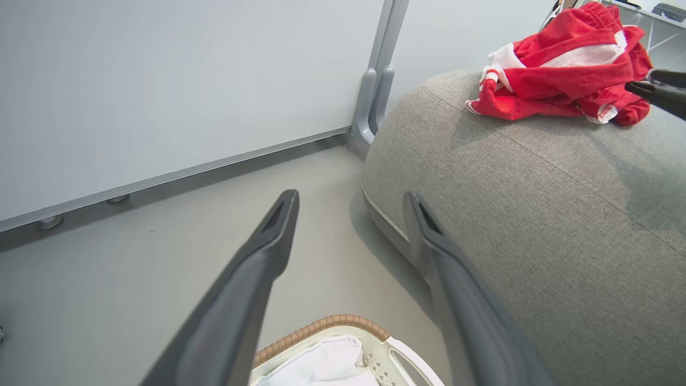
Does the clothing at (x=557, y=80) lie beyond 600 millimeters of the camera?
nope
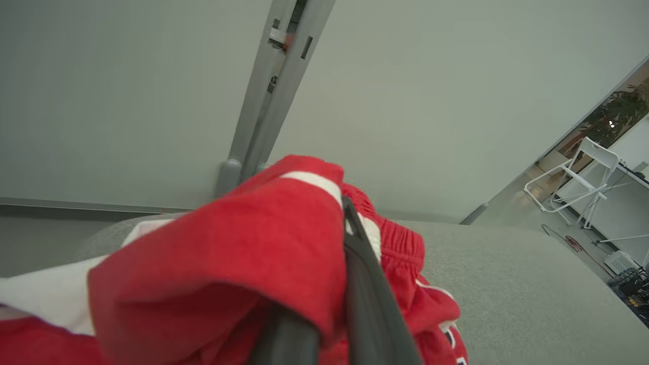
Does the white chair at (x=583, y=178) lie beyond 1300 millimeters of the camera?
yep
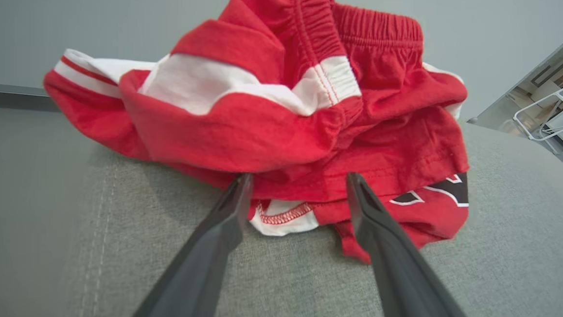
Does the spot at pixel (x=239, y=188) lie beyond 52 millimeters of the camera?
yep
